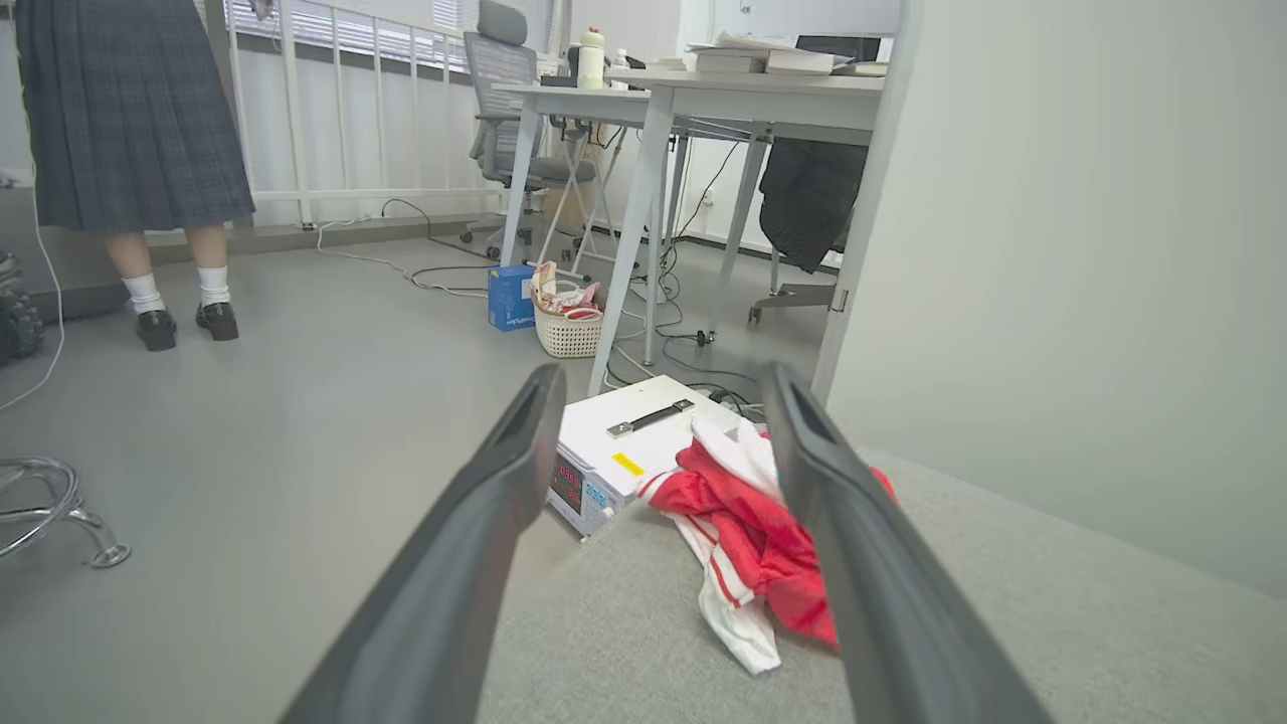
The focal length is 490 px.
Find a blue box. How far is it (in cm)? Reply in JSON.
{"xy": [511, 315], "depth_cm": 161.7}
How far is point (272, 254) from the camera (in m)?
2.264
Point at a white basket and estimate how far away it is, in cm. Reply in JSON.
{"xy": [569, 335], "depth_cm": 143.9}
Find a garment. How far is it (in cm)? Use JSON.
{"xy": [136, 147], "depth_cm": 102.2}
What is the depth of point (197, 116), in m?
1.094
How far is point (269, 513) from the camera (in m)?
0.821
